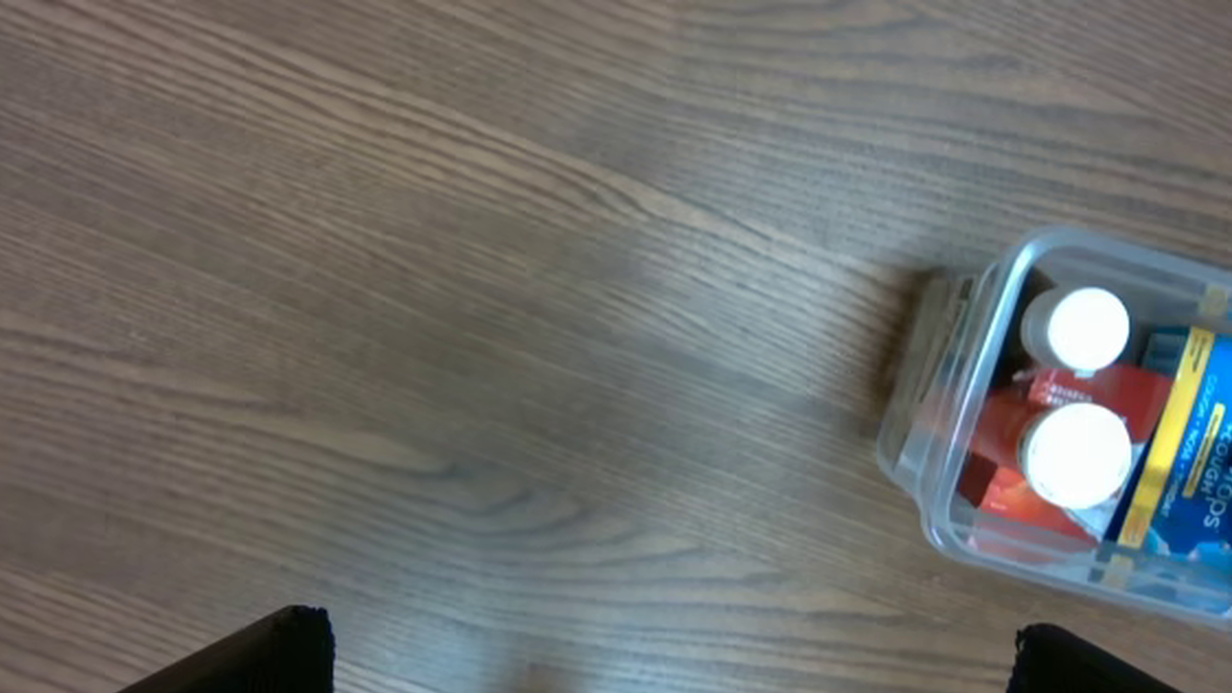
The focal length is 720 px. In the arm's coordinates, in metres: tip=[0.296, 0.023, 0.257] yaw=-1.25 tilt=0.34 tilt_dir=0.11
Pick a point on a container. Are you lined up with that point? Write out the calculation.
Container: at (1176, 292)
Where the gripper would land: (629, 399)
Offset right in the image ≈ 0.215 m
Offset up in the image ≈ 0.054 m
Image right, in the arm's axes = (cos(yaw), sin(yaw)) = (cos(-1.25), sin(-1.25)) = (0.315, -0.949)
Image up, in the arm's axes = (-sin(yaw), cos(yaw)) = (0.949, 0.315)
Move = offset right * image right + offset up * image up = 0.215 * (0.315, -0.949) + 0.054 * (0.949, 0.315) = (0.119, -0.187) m
Target = tip + move = (0.296, 0.023) + (0.119, -0.187) = (0.415, -0.164) m
Distance to move = sqrt(0.119^2 + (-0.187)^2) = 0.222 m
Lined up (within 0.02 m)? 0.222 >= 0.02, so no
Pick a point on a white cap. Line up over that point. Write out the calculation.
White cap: at (1077, 450)
Where the gripper would land: (629, 399)
Offset right in the image ≈ 0.142 m
Offset up in the image ≈ 0.001 m
Image right, in the arm's axes = (cos(yaw), sin(yaw)) = (cos(-1.25), sin(-1.25)) = (0.315, -0.949)
Image up, in the arm's axes = (-sin(yaw), cos(yaw)) = (0.949, 0.315)
Move = offset right * image right + offset up * image up = 0.142 * (0.315, -0.949) + 0.001 * (0.949, 0.315) = (0.046, -0.134) m
Target = tip + move = (0.296, 0.023) + (0.046, -0.134) = (0.342, -0.111) m
Distance to move = sqrt(0.046^2 + (-0.134)^2) = 0.142 m
Lined up before moving (within 0.02 m)? 0.142 >= 0.02, so no
